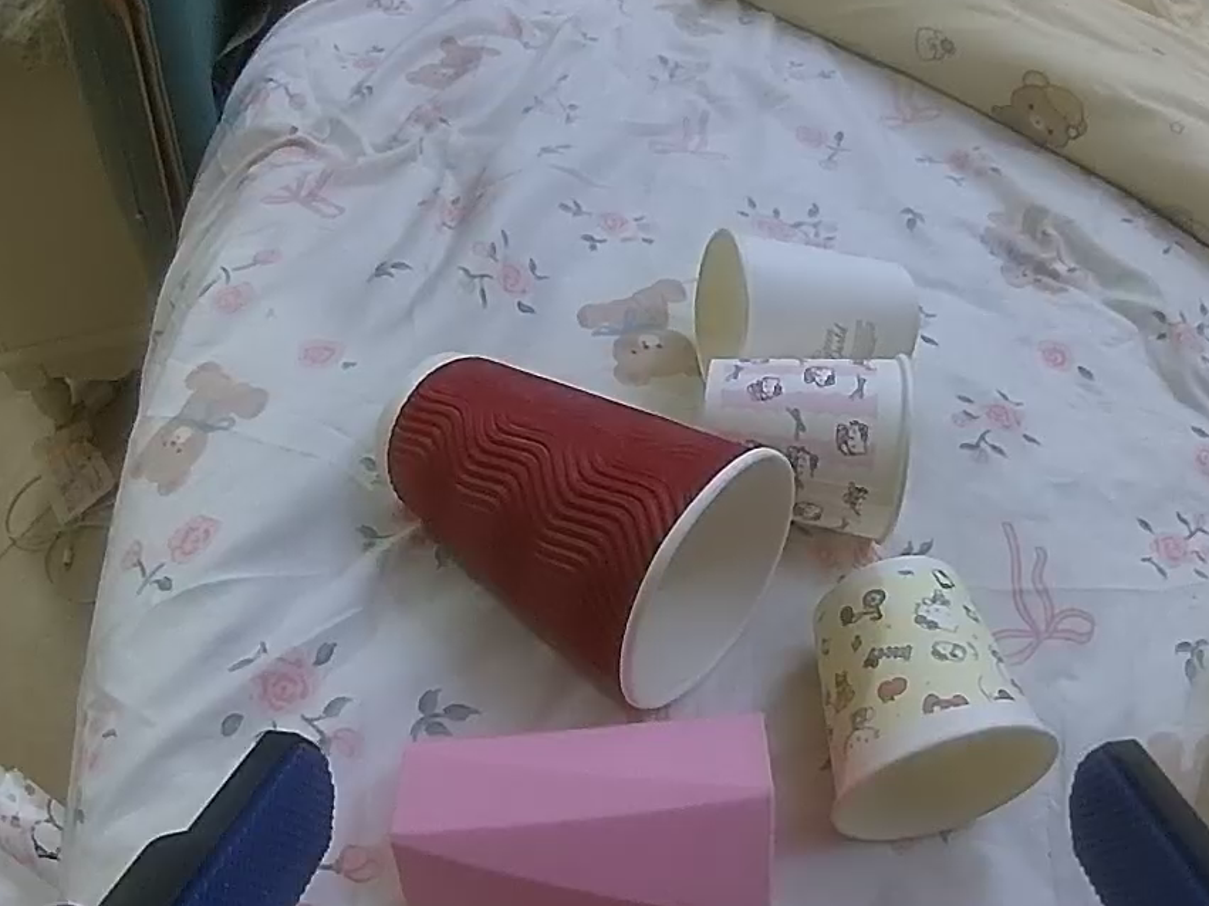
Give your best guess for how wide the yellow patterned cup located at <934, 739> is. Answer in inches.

I'd say 2.2 inches.

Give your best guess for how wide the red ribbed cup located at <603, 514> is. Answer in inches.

I'd say 2.9 inches.

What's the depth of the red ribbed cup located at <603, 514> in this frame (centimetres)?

About 23.8 centimetres.

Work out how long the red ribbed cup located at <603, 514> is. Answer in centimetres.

It's about 13.3 centimetres long.

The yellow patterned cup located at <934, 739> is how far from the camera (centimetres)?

21.9 centimetres or so.

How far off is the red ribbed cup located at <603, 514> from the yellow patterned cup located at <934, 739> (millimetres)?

roughly 107 millimetres

